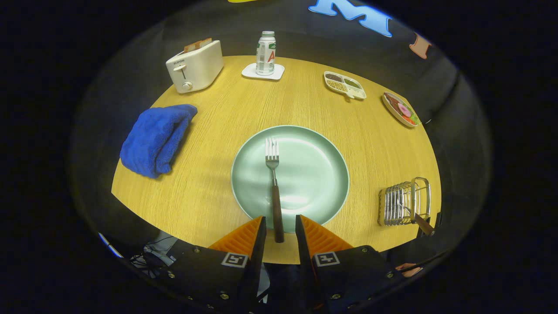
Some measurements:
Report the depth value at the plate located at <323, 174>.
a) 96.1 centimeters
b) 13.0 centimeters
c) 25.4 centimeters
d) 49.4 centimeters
c)

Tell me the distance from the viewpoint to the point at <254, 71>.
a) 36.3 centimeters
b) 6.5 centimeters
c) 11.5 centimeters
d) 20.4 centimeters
a)

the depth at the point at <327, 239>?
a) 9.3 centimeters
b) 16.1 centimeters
a)

